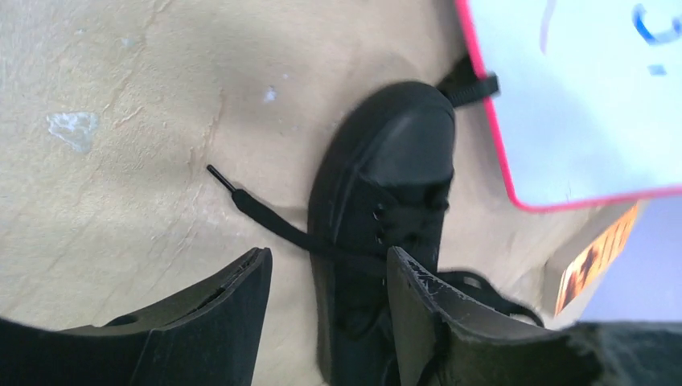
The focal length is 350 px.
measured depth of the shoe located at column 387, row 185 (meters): 0.20
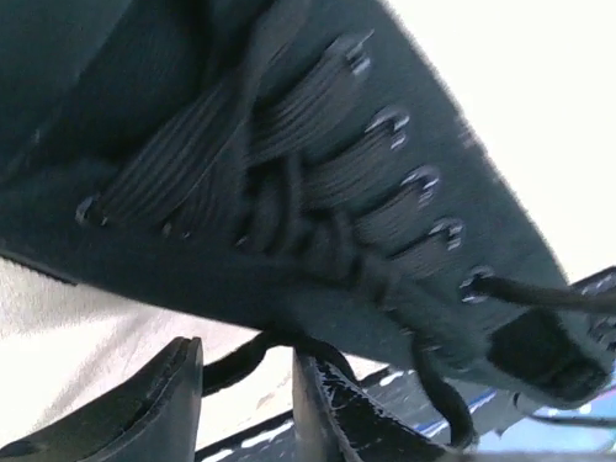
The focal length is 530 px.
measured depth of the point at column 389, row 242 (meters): 0.11
